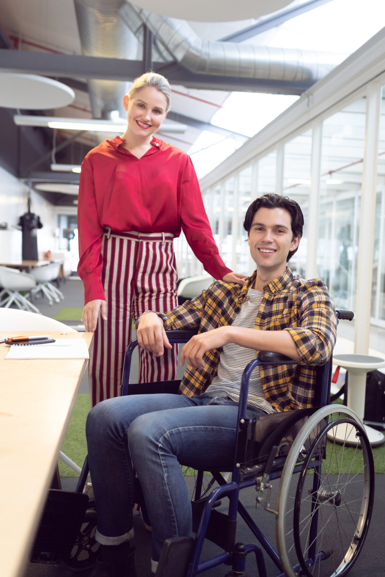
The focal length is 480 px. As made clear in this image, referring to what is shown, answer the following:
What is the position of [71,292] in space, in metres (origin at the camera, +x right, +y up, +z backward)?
(-3.34, -0.12, -13.34)

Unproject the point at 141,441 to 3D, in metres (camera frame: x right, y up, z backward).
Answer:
(-0.12, -0.37, -1.17)

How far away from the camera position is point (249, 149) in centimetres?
774

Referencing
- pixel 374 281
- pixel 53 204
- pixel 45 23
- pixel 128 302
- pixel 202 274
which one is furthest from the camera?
pixel 53 204

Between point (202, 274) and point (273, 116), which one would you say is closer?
point (273, 116)

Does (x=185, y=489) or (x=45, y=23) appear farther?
(x=45, y=23)

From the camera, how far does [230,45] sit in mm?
4838

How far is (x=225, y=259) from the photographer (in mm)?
10439

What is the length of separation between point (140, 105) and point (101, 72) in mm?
3812

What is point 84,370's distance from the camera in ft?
3.82

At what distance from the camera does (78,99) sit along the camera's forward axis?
10485 mm

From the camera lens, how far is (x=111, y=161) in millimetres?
1822

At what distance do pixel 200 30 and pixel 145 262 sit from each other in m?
4.76

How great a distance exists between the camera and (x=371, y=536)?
6.06 ft

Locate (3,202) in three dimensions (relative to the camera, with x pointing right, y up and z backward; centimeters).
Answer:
(-441, 201, -1129)

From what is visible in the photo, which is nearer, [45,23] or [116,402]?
[116,402]

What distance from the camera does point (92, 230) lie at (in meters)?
1.81

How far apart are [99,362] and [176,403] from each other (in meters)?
0.47

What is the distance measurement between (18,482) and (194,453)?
73 centimetres

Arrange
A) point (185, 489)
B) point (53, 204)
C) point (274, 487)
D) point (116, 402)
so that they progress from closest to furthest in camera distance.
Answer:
point (185, 489) < point (116, 402) < point (274, 487) < point (53, 204)

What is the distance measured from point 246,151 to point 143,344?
698cm

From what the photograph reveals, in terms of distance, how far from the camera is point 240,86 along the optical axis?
5.16 metres

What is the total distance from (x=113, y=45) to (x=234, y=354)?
15.1 feet
